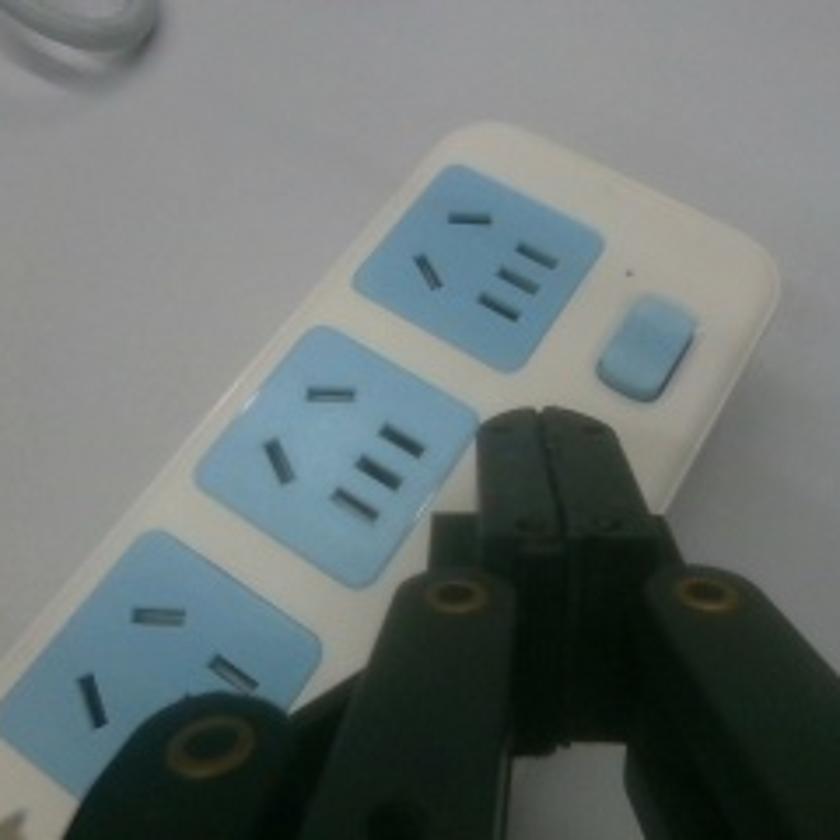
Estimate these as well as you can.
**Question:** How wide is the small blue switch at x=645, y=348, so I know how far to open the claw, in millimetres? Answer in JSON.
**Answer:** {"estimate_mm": 11}

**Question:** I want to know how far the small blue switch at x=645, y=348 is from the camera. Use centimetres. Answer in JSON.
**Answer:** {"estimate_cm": 12.5}

